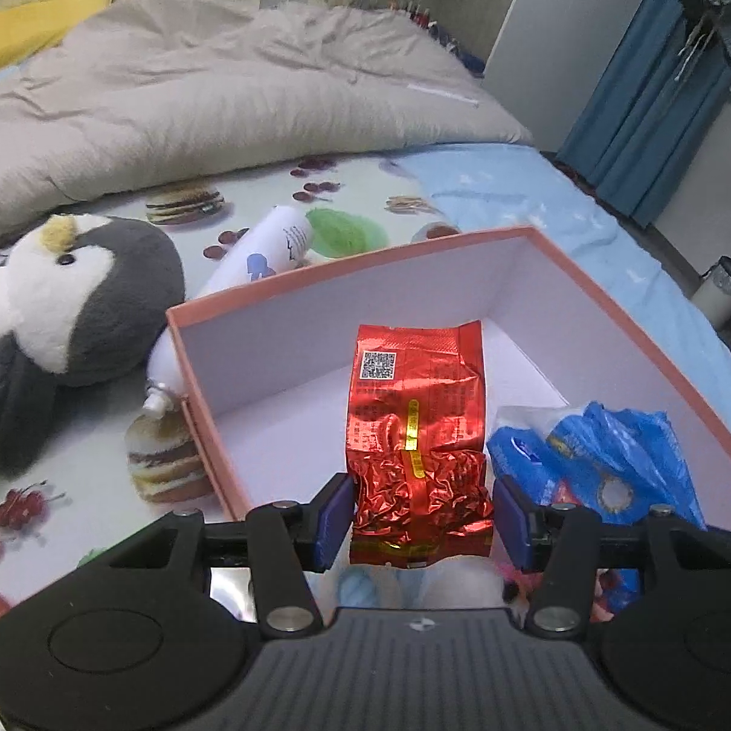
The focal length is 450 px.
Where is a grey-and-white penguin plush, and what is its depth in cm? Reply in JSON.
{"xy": [78, 301], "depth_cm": 22.9}
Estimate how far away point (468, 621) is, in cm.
6.0
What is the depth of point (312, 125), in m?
0.508
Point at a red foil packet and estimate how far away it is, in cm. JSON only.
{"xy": [417, 394], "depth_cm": 18.0}
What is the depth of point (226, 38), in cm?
61.9
